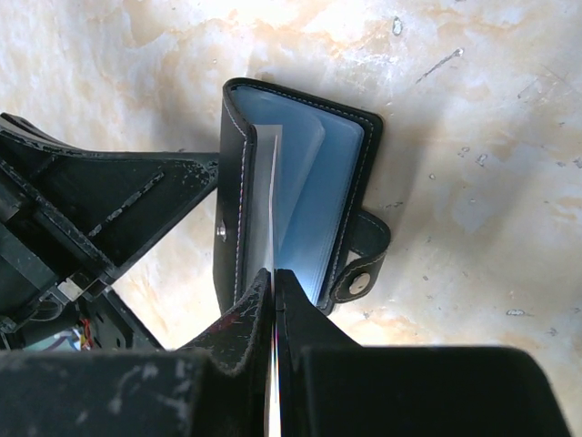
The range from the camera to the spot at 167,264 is 29.6 cm.
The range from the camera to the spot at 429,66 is 14.3 cm.
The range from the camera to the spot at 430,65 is 14.2 cm.
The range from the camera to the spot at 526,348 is 14.8 cm.
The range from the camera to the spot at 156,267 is 30.8 cm.
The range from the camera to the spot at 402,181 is 16.1 cm.
